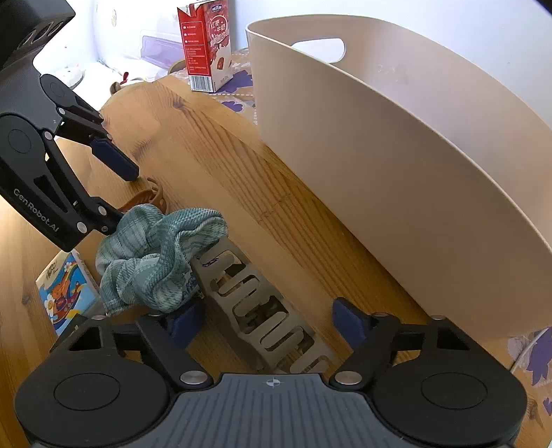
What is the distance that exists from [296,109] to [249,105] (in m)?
0.162

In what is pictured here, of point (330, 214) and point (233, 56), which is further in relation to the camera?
point (233, 56)

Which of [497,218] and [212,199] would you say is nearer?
[497,218]

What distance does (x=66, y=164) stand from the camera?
0.380 ft

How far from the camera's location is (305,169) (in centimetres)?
19.4

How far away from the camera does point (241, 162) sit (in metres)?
0.237

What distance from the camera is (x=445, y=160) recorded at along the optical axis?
0.085 m

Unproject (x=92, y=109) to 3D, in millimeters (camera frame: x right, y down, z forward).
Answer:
(-163, -105, 174)

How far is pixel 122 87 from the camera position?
58.4cm

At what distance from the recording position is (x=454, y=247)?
0.103m

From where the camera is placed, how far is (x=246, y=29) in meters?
0.146

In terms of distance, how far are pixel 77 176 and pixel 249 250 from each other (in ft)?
0.744

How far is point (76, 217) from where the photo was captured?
110mm

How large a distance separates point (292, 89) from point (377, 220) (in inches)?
3.74

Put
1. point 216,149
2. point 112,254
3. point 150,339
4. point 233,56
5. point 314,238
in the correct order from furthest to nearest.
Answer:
point 233,56
point 216,149
point 314,238
point 112,254
point 150,339

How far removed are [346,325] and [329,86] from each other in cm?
11.6

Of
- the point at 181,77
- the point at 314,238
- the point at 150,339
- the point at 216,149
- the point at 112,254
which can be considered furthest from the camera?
the point at 181,77

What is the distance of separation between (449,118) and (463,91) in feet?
0.124

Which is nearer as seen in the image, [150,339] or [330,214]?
[150,339]

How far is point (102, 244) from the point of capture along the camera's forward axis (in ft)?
0.468

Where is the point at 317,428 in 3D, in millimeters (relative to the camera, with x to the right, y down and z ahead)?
(8, 40, 39)

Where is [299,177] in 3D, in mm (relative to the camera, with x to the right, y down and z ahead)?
(19, -38, 213)

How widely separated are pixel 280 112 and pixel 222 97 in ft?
0.558
